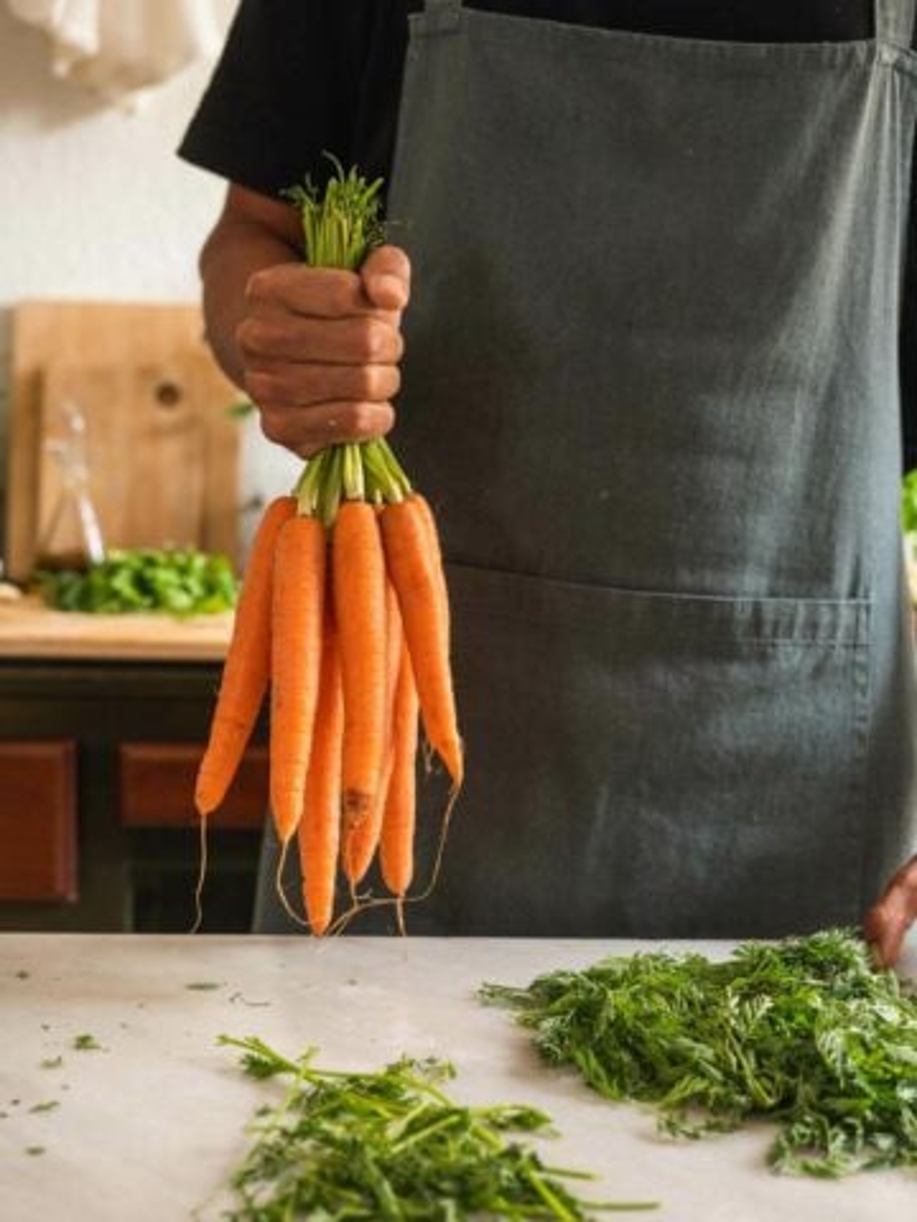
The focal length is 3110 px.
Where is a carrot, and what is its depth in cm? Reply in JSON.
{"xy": [294, 665], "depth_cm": 156.5}
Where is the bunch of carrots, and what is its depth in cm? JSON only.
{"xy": [342, 640], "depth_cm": 156.7}
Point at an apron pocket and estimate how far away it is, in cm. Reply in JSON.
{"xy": [655, 759], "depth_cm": 172.8}
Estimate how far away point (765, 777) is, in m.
1.75
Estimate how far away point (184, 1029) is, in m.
1.49
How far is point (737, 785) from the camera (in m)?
1.74
